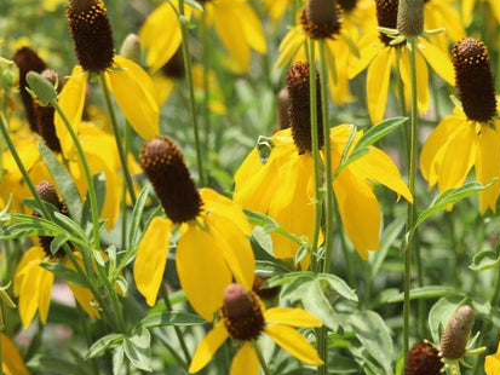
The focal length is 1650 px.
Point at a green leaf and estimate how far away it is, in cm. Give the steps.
Position in the image: (63, 183)
Edges: (40, 142), (80, 223)
Size in the image = sqrt((80 - 40)^2 + (223 - 142)^2) = 90 px
Real size: about 3.1 cm
Depth = focal length * real size / size in the image = 1650 * 3.1 / 90 = 56.8 cm
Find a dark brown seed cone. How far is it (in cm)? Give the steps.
Position in the image: (303, 107)
Edges: (298, 62), (308, 151)
Size in the image = sqrt((308 - 298)^2 + (151 - 62)^2) = 90 px
Real size: about 3.0 cm
Depth = focal length * real size / size in the image = 1650 * 3.0 / 90 = 55.0 cm
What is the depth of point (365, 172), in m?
0.54
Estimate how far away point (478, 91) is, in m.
0.57
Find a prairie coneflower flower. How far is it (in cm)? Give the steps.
Position in the image: (297, 178)
Edges: (270, 142), (379, 226)
Size in the image = sqrt((379 - 270)^2 + (226 - 142)^2) = 138 px
Real size: about 4.5 cm
Depth = focal length * real size / size in the image = 1650 * 4.5 / 138 = 53.8 cm
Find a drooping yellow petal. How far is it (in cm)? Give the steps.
Position in the image: (201, 271)
Edges: (191, 226), (211, 319)
Size in the image = sqrt((211 - 191)^2 + (319 - 226)^2) = 95 px
Real size: about 2.9 cm
Depth = focal length * real size / size in the image = 1650 * 2.9 / 95 = 50.4 cm
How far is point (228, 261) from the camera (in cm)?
50.0
